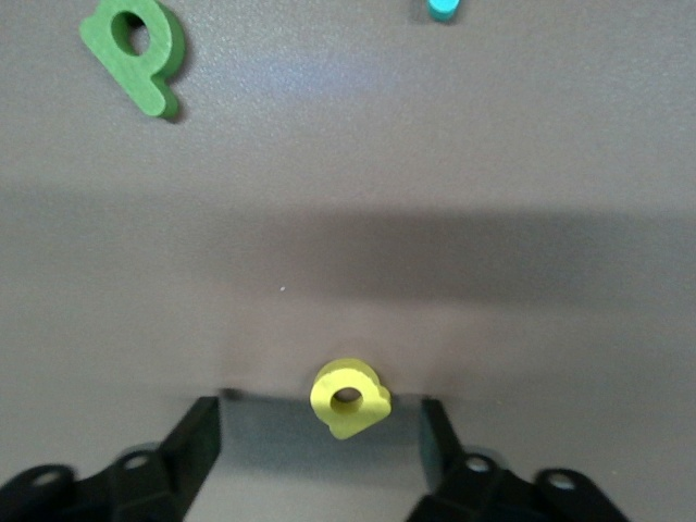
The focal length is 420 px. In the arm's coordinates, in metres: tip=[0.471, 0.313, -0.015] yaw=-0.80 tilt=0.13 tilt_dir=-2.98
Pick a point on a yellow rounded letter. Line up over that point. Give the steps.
Yellow rounded letter: pixel (348, 398)
Going straight down, the gripper lands at: (323, 415)
Error right in the picture ≈ 0.010 m
Error up in the picture ≈ 0.012 m
Picture right, in the arm's axes = (cos(yaw), sin(yaw)) = (cos(-0.80), sin(-0.80)) = (0.697, -0.717)
Picture up, in the arm's axes = (-sin(yaw), cos(yaw)) = (0.717, 0.697)
Move = error right × picture right + error up × picture up = 0.010 × (0.697, -0.717) + 0.012 × (0.717, 0.697) = (0.016, 0.001) m
Goal = tip + move = (0.471, 0.313) + (0.016, 0.001) = (0.487, 0.314) m
Distance to move = √(0.016² + 0.001²) = 0.016 m
Lined up before the move (within 0.02 m)? 0.016 < 0.02, so yes
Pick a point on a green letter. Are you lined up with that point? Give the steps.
Green letter: pixel (137, 49)
Going straight down, the gripper lands at: (323, 415)
Error right in the picture ≈ -0.053 m
Error up in the picture ≈ 0.131 m
Picture right, in the arm's axes = (cos(yaw), sin(yaw)) = (cos(-0.80), sin(-0.80)) = (0.697, -0.717)
Picture up, in the arm's axes = (-sin(yaw), cos(yaw)) = (0.717, 0.697)
Move = error right × picture right + error up × picture up = -0.053 × (0.697, -0.717) + 0.131 × (0.717, 0.697) = (0.057, 0.129) m
Goal = tip + move = (0.471, 0.313) + (0.057, 0.129) = (0.528, 0.442) m
Distance to move = √(0.057² + 0.129²) = 0.141 m
Lined up (within 0.02 m)? 0.141 ≥ 0.02, so no
